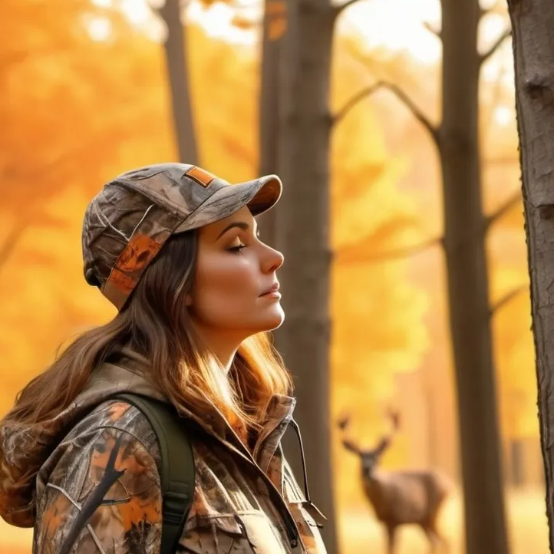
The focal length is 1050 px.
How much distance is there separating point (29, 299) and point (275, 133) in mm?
10936

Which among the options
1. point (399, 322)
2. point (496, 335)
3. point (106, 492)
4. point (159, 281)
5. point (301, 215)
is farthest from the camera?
point (496, 335)

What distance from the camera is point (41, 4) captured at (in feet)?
44.3

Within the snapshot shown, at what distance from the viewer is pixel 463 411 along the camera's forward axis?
813 centimetres

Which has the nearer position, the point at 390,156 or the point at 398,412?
the point at 398,412

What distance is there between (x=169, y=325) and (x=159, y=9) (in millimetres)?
8841

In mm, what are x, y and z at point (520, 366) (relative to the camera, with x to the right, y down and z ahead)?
(4802, 1766, 20785)

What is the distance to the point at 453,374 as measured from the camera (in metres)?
8.38

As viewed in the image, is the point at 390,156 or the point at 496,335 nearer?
the point at 390,156

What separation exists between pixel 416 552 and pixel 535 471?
25.4 metres

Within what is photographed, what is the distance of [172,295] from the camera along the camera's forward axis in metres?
2.30

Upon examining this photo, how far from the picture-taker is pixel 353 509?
93.0 ft

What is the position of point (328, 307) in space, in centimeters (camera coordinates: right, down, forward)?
(38, 23, 784)

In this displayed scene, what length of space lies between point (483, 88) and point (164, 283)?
504 inches

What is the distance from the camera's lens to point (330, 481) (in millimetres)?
8549

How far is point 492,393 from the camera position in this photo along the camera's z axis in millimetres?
8114

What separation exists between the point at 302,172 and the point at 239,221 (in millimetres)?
5405

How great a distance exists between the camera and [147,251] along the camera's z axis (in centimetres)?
231

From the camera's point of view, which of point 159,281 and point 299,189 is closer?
point 159,281

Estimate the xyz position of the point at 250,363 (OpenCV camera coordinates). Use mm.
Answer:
(-69, 226, 2736)

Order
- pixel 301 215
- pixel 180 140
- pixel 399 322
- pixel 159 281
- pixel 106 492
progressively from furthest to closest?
pixel 399 322 > pixel 180 140 > pixel 301 215 > pixel 159 281 > pixel 106 492

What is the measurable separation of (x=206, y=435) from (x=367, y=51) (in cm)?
1440

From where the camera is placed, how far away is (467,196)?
8.15 m
